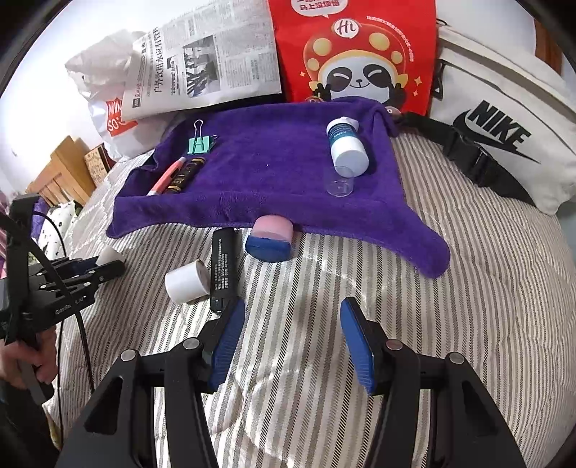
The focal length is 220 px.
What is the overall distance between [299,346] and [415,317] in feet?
0.282

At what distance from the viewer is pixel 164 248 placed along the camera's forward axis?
0.208 m

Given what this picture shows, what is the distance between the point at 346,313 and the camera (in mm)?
105

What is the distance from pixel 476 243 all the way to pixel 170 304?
0.949ft

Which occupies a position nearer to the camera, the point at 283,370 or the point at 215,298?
the point at 283,370

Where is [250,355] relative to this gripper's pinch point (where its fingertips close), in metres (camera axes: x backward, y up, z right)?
(-0.011, -0.042, -0.031)

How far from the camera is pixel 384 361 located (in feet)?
0.224

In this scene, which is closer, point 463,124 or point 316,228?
point 316,228

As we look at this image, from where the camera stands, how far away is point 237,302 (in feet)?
0.343

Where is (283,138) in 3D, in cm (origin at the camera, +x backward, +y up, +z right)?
(-27.9, 14.5, -1.3)

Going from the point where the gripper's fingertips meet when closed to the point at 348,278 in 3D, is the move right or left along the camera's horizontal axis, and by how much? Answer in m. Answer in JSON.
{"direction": "right", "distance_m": 0.041}

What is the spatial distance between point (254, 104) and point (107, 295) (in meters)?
0.342

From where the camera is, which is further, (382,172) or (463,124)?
(463,124)

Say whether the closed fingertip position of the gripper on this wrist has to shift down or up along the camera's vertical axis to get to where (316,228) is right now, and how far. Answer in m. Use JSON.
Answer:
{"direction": "up", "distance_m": 0.050}

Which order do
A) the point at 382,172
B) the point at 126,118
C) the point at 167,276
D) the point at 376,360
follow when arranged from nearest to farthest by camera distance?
1. the point at 376,360
2. the point at 167,276
3. the point at 382,172
4. the point at 126,118

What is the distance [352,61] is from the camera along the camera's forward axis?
0.717 ft

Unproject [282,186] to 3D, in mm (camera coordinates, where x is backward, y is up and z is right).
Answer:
(-225, 60, -11)

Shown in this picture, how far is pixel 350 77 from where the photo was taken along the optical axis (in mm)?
240

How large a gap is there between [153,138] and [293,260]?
40.2 centimetres

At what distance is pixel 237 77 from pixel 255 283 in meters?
0.300

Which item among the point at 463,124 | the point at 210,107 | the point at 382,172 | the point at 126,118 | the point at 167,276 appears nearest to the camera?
the point at 167,276

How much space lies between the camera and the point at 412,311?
140mm

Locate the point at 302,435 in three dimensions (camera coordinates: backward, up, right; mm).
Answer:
(-103, -122, 6)

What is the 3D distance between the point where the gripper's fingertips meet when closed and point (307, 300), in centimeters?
3.1

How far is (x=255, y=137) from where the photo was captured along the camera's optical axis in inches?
11.55

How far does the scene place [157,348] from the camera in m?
0.148

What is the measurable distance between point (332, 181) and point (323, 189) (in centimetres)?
1.5
